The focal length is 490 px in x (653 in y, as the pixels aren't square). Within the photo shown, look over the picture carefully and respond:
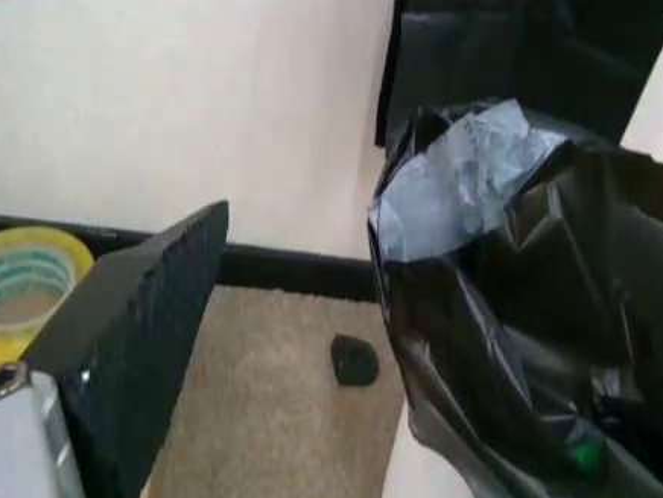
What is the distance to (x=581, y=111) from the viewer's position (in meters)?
0.524

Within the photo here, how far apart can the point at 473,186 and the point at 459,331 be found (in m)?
0.070

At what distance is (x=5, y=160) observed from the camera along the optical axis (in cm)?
56.3

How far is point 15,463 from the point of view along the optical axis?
66mm

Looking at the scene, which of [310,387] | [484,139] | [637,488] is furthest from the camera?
[310,387]

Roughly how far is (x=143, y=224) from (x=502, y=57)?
44.1 centimetres

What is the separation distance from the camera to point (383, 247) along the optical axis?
0.348m

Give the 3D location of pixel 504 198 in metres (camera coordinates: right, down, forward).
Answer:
(0.112, -0.024, 0.306)

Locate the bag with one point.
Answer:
[549, 308]

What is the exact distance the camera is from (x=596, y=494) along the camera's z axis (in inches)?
10.15

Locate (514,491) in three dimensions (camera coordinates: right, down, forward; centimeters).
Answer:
(10.8, 10.6, 28.3)

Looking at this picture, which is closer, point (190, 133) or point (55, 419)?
point (55, 419)

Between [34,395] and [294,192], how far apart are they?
0.541 metres

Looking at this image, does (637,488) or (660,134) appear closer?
(637,488)

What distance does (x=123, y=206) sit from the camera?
60.1 cm

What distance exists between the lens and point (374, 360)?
2.082ft

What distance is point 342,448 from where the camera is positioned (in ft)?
1.831

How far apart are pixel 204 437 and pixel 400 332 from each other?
0.959ft
